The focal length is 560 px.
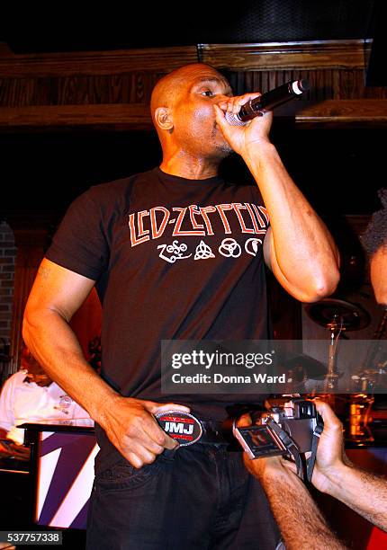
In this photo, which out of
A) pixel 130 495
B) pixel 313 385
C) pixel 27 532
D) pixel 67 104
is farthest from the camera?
pixel 313 385

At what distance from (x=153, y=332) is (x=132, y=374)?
0.10m

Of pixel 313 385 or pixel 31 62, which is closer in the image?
pixel 31 62

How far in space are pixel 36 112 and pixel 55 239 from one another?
267 centimetres

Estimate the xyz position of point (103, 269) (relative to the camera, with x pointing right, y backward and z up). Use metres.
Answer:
(-0.21, -1.34, 0.01)

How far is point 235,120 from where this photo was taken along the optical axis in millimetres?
1357

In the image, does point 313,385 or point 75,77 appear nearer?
point 75,77

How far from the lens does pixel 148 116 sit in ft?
11.8

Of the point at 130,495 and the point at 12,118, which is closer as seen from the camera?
the point at 130,495

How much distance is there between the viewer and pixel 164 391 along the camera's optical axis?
1.15 m

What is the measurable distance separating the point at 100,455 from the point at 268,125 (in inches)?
32.3

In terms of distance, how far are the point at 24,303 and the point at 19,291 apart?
14 centimetres

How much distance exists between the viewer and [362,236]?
5.54ft

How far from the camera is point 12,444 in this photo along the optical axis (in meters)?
2.94

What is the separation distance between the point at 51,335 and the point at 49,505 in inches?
63.0

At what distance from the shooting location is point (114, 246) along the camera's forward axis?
1.31 m

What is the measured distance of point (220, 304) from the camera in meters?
1.21

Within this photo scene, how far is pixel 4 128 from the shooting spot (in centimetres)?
375

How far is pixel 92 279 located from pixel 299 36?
2.83 m

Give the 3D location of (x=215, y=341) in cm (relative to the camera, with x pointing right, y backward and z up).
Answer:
(5, -120, -14)

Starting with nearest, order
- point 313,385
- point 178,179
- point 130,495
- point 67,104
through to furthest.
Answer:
1. point 130,495
2. point 178,179
3. point 67,104
4. point 313,385

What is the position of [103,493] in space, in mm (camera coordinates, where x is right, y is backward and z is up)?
(-176, -1105, -431)

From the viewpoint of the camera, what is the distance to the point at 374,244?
1.54 m
